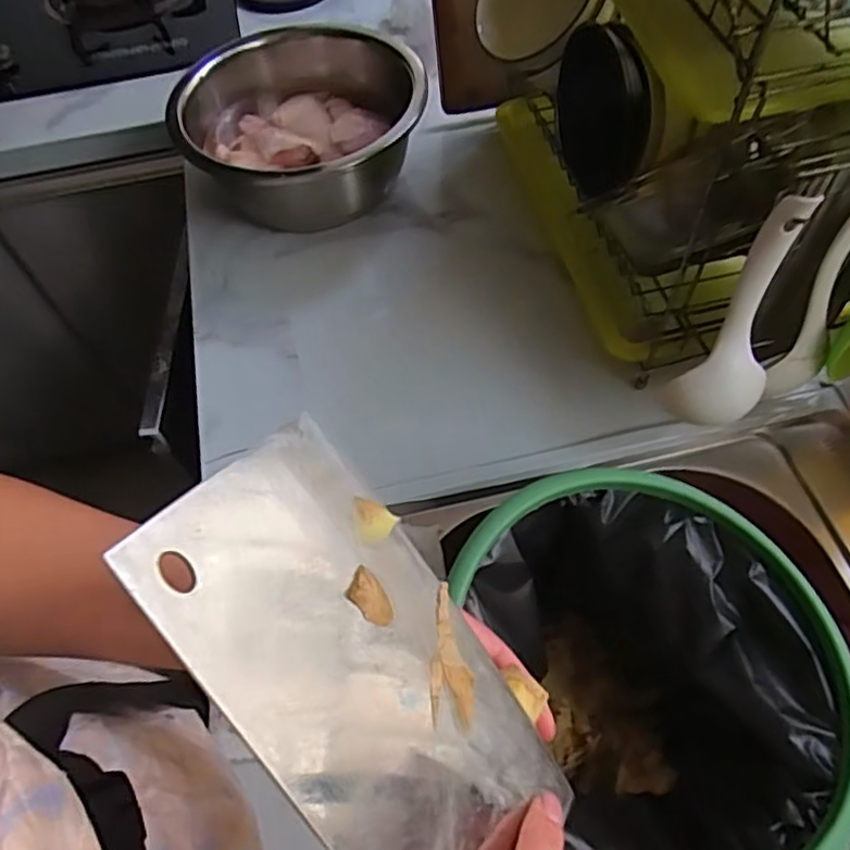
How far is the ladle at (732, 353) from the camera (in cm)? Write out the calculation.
Opposite edges: (821, 197), (686, 421)
Actual size ≈ 16.5 cm
Size in pixels = √((821 - 686)² + (421 - 197)²) = 262 px
Focal length ≈ 670 px
Depth = focal length × actual size / size in pixels = 670 × 16.5 / 262 = 42.2 cm
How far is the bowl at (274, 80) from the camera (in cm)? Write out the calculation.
Opposite edges: (165, 110), (425, 110)
Actual size ≈ 27.5 cm
Size in pixels = 425 - 165 = 260 px
Depth = focal length × actual size / size in pixels = 670 × 27.5 / 260 = 70.9 cm
